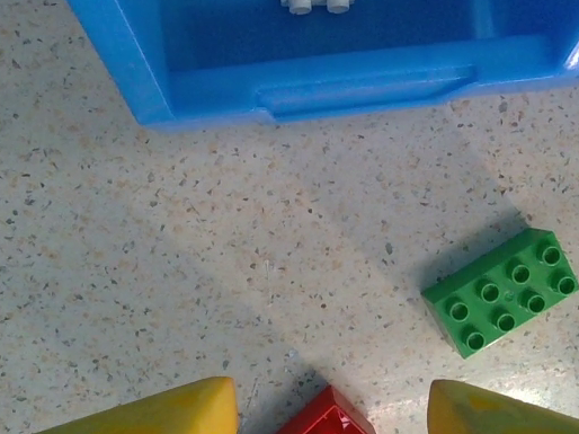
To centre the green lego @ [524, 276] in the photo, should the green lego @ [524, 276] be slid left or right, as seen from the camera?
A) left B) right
A) left
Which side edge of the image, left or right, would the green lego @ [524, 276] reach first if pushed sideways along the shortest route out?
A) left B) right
B) right
